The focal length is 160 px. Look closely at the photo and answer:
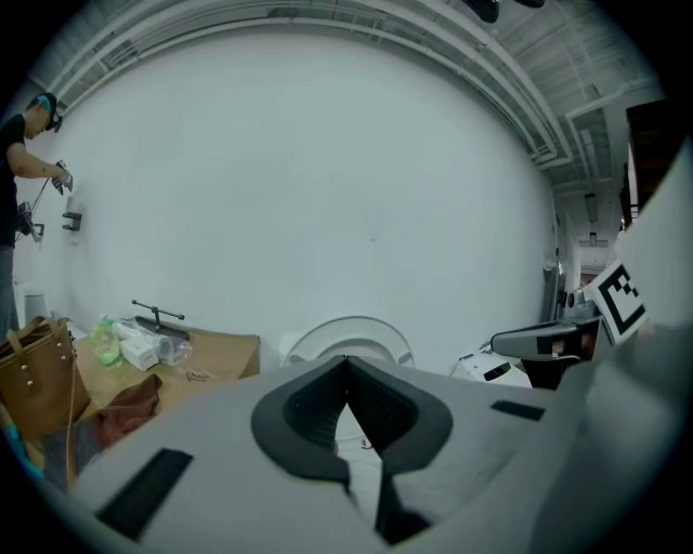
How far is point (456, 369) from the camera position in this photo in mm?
713

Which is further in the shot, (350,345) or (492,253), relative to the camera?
(492,253)

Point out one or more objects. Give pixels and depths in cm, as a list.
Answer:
- seat (349, 330): 37.2 cm

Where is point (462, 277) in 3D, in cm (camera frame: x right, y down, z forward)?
(60.2, 0.4, 73.1)

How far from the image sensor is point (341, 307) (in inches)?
23.21

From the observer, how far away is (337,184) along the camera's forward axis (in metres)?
0.554

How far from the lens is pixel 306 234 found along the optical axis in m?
0.544

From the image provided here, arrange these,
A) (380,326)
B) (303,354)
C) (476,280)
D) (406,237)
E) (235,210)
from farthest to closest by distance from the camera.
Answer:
(476,280) > (406,237) > (235,210) > (380,326) > (303,354)

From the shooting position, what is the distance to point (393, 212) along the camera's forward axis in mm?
614

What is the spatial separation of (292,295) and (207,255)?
337mm

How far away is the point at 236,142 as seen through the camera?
0.449m

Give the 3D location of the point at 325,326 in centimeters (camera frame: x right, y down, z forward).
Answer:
(-4.5, 11.3, 36.1)

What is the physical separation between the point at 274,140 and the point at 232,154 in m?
0.168

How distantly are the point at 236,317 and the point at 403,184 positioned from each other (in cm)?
83.1

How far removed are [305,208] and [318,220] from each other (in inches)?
2.44

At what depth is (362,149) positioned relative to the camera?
0.564 metres

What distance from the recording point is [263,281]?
0.521 metres

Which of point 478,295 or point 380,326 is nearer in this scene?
point 380,326
